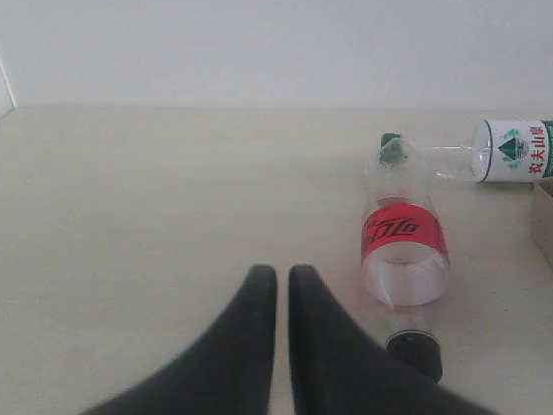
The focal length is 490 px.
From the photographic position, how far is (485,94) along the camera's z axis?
644mm

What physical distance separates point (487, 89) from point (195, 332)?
0.504m

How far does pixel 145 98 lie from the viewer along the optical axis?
2.282ft

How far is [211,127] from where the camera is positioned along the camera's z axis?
64.2 centimetres

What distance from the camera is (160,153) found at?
1.925ft

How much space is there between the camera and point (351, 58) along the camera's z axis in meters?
0.634

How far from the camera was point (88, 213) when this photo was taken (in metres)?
0.488

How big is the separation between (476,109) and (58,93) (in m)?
0.583

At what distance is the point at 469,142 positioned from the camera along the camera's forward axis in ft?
1.887

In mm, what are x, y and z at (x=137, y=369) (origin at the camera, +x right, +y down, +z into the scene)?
(-92, 107, 334)

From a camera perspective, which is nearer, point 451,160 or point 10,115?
point 451,160

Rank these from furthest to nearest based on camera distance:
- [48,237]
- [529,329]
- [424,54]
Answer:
[424,54] → [48,237] → [529,329]

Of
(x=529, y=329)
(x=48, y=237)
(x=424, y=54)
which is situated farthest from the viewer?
(x=424, y=54)

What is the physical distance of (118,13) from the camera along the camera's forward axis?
2.048ft

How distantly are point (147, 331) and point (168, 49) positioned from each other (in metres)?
0.418

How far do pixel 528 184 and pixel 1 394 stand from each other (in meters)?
0.487

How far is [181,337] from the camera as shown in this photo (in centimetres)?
35.4

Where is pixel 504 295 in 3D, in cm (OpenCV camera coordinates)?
(17.4, 6.7, 37.6)

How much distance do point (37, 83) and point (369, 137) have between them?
47.0 centimetres

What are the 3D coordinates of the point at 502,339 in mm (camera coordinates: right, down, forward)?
(156, 91, 341)

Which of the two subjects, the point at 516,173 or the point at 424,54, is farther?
the point at 424,54

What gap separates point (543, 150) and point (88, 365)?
1.414ft

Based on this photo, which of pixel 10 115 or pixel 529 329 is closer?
pixel 529 329
